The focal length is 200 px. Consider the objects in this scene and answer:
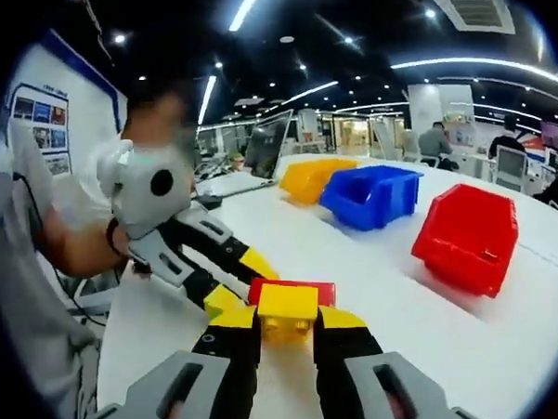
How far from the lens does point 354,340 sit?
6.4 centimetres

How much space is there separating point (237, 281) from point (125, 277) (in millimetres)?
193

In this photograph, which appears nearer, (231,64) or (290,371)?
(290,371)

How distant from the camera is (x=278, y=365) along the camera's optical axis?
0.11 meters

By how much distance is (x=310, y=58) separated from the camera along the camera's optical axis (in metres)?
2.98

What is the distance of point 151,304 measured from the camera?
0.17 m

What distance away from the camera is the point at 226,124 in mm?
5136

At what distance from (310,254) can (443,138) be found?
2.93m

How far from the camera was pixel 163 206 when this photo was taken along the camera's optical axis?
0.15 meters

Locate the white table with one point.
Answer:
(374, 269)

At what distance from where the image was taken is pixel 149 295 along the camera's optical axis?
0.19 metres

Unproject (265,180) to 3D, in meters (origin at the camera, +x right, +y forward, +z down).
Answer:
(-0.047, 0.654, -0.097)

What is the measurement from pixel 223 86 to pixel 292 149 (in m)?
2.64

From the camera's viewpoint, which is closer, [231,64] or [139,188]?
[139,188]

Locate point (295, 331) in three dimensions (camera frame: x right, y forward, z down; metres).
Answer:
(0.009, 0.094, 0.068)

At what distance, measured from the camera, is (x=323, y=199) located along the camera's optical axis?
1.145 feet

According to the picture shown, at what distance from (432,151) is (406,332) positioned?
286.9cm

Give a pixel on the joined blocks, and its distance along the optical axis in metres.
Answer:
[290,302], 0.096 metres
